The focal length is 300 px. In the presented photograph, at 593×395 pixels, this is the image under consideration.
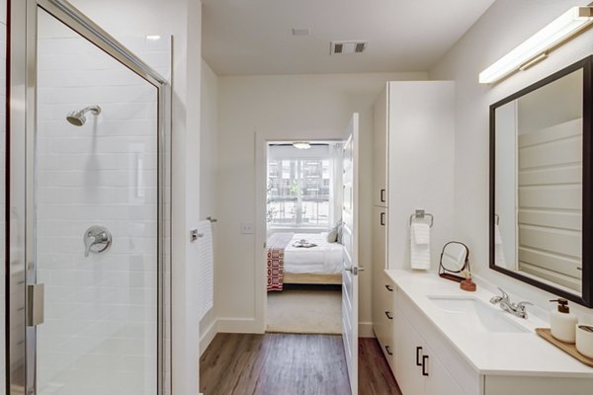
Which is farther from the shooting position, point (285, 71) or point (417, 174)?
point (285, 71)

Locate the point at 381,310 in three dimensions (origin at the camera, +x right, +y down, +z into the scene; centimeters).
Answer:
(74, 100, 264)

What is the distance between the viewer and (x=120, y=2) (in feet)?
5.80

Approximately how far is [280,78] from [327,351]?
2662 mm

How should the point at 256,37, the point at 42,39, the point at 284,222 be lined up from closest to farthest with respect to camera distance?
the point at 42,39
the point at 256,37
the point at 284,222

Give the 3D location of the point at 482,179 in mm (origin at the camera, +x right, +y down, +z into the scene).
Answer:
(1246, -122, 2002)

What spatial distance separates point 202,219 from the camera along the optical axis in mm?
2639

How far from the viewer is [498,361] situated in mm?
1097

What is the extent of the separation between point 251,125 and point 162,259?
1.77m

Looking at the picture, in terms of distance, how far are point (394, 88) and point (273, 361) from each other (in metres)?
2.48

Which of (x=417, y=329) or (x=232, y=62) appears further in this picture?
(x=232, y=62)

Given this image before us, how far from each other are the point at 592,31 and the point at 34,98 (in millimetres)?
2091

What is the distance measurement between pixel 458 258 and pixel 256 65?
7.80 feet

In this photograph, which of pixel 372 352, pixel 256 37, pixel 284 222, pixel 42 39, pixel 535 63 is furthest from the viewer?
pixel 284 222

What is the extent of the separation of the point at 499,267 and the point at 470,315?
1.11 feet

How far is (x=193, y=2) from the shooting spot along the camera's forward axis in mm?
1777

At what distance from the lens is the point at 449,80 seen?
2.48 m

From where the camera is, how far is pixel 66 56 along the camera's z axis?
1.44m

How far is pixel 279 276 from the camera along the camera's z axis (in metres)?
4.15

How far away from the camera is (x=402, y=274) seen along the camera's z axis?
2.31 metres

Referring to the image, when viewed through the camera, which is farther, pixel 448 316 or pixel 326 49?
pixel 326 49

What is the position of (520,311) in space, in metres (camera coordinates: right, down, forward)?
(1.11, 0.57, 1.49)

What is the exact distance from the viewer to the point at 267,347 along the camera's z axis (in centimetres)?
279
